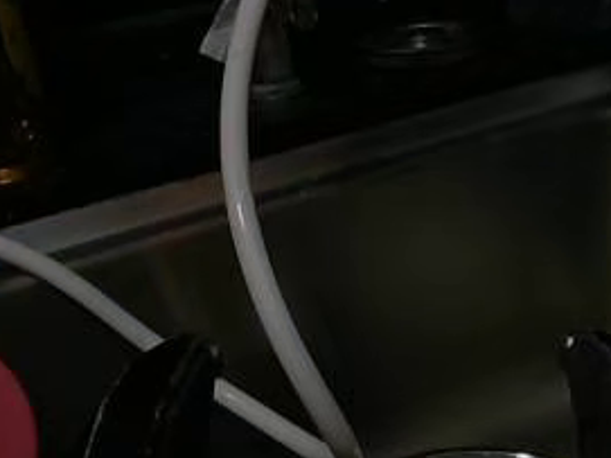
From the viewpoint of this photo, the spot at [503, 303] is twenty inches away.
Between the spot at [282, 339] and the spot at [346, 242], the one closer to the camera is the spot at [282, 339].
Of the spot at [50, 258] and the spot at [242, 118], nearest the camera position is the spot at [242, 118].
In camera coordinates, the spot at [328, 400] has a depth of thirteen inches.
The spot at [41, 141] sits seventeen inches from the camera.
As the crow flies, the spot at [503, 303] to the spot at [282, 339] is nine inches.
